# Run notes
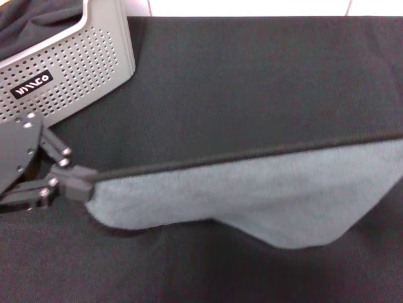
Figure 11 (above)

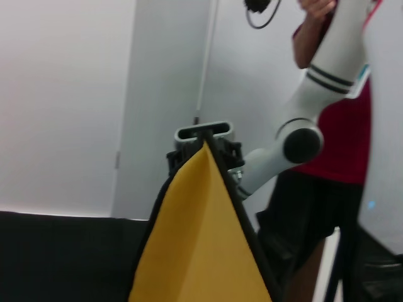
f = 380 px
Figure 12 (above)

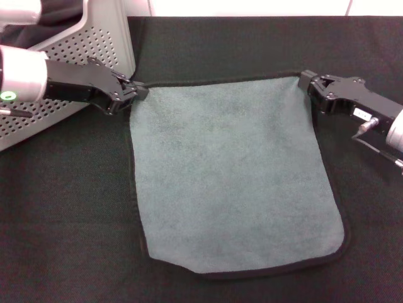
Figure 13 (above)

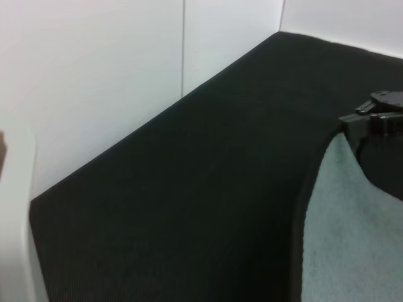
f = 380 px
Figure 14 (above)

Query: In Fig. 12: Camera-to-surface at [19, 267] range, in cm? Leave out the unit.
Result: 67.0
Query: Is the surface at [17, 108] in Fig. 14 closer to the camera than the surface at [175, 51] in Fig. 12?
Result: Yes.
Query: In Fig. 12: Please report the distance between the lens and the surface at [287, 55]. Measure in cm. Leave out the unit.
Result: 101.4
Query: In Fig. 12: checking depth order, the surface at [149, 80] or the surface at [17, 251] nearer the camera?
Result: surface at [17, 251]
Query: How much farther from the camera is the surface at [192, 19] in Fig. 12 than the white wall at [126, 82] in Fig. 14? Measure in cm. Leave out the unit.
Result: 50.3
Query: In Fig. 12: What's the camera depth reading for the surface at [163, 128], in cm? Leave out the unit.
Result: 94.2
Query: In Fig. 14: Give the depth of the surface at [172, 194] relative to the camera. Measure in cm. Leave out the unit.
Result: 35.9
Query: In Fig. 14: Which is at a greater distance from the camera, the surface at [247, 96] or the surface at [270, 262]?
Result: surface at [247, 96]
